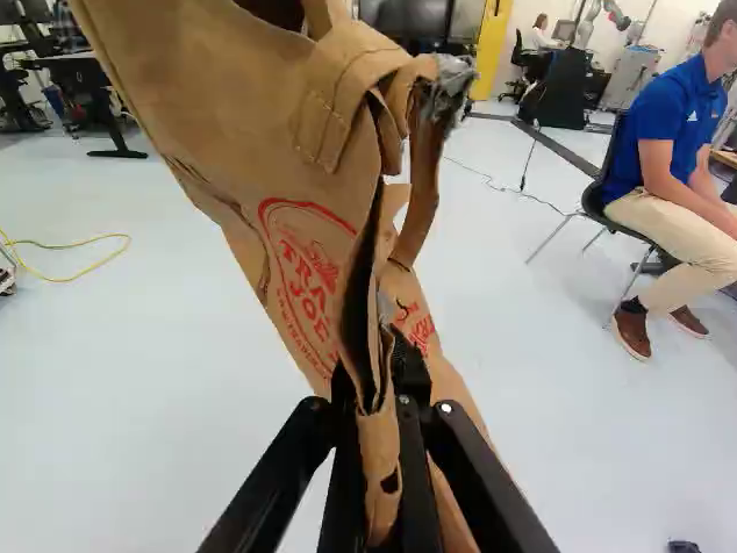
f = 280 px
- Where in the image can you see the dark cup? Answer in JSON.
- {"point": null}
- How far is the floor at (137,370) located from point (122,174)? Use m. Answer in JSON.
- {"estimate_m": 2.17}
